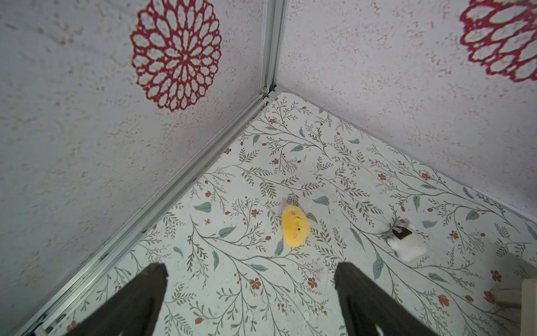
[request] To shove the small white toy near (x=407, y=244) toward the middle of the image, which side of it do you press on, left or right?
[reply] right
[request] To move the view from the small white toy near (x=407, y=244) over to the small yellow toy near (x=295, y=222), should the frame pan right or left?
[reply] left
